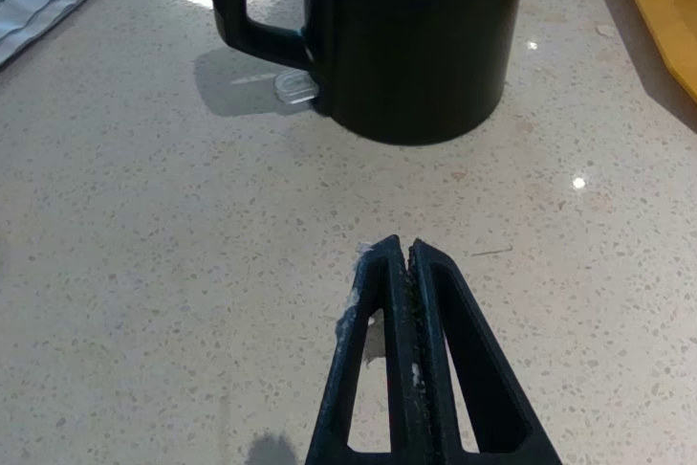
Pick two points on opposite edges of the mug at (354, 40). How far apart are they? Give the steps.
Physical size: about 16.8 cm
Opposite edges: (224, 40), (511, 40)
Size in pixels = 511 - 224 = 287 px
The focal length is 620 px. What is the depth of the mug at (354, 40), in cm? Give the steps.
Distance from the camera = focal length * physical size / size in pixels = 620 * 16.8 / 287 = 36.3 cm
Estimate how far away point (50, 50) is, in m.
0.457
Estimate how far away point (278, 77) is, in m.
0.433
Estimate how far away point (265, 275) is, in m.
0.357
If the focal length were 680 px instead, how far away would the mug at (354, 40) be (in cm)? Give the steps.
Distance from the camera = focal length * physical size / size in pixels = 680 * 16.8 / 287 = 39.8 cm
